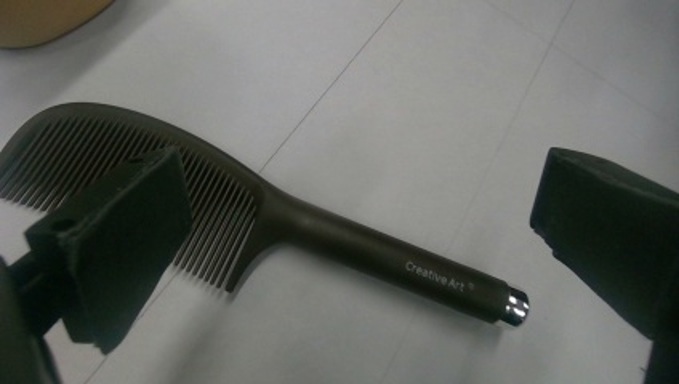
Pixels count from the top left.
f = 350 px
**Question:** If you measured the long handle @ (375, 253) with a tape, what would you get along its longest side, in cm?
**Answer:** around 9.9 centimeters

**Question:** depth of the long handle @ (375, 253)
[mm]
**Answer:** Looks like 138 millimeters.

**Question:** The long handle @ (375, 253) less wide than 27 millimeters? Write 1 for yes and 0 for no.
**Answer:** 1

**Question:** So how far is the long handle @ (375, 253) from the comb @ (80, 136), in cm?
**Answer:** Roughly 13.1 centimeters in a straight line.

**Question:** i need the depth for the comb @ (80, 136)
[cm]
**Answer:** Maybe 14.3 centimeters.

